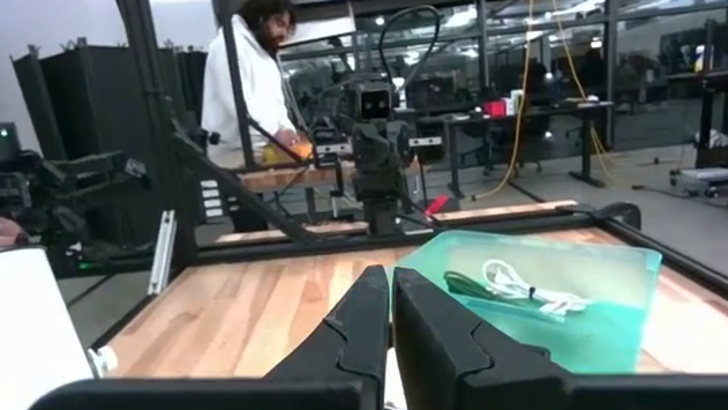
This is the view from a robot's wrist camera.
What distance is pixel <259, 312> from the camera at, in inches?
I'd estimate 23 in.
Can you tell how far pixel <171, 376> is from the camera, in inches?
It's about 18 in away.
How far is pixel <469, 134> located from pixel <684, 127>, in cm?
Close to 225 cm.
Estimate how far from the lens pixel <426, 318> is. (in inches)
Looks like 3 in.
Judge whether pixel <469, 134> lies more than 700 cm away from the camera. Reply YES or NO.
NO.
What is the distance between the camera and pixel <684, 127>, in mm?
The depth is 4734 mm.
